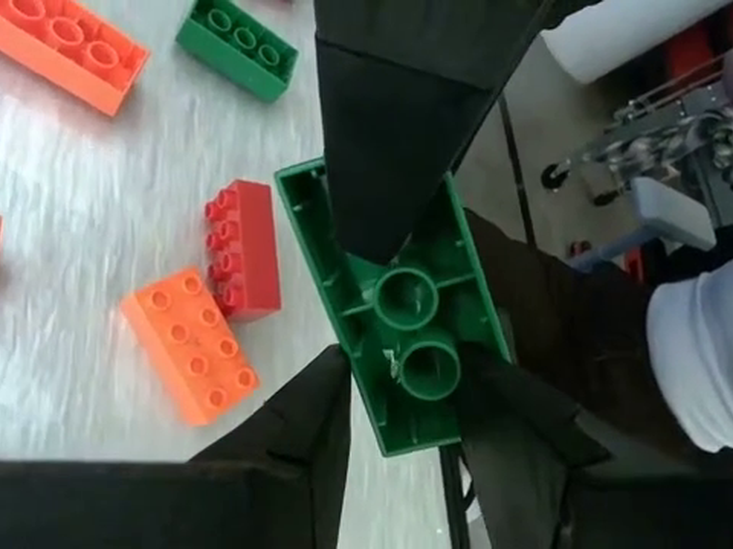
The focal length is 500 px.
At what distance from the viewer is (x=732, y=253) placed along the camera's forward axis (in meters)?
0.934

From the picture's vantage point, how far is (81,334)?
0.659 feet

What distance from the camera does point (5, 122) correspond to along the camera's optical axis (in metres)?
0.203

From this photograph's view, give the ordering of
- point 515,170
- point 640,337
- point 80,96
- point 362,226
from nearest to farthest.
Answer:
1. point 362,226
2. point 80,96
3. point 640,337
4. point 515,170

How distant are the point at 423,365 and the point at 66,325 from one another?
0.163m

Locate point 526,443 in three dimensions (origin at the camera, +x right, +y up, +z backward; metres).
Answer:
(0.021, -0.022, -0.066)

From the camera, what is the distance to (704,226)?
3.029 feet

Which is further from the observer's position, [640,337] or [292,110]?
[640,337]

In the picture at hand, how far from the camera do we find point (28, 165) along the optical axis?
0.673ft

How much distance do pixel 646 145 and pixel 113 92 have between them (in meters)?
1.981

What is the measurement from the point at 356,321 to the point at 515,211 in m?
1.911

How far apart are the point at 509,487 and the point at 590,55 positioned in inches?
117.14

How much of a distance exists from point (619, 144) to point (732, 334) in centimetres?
144.6

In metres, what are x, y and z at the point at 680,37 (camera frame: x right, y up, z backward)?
(1.571, 1.191, -2.550)

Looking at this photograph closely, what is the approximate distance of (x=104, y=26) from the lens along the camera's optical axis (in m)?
0.221

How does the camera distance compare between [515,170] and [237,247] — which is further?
[515,170]

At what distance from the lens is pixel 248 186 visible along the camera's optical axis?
0.238 m

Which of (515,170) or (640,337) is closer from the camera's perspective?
(640,337)

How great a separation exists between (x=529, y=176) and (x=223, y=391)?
2043 mm

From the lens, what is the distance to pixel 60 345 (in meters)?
0.195

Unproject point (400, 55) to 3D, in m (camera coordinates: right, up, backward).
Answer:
(0.005, 0.030, -0.068)

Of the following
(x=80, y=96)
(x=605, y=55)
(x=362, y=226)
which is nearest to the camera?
(x=362, y=226)

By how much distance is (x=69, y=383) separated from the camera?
19.3 centimetres
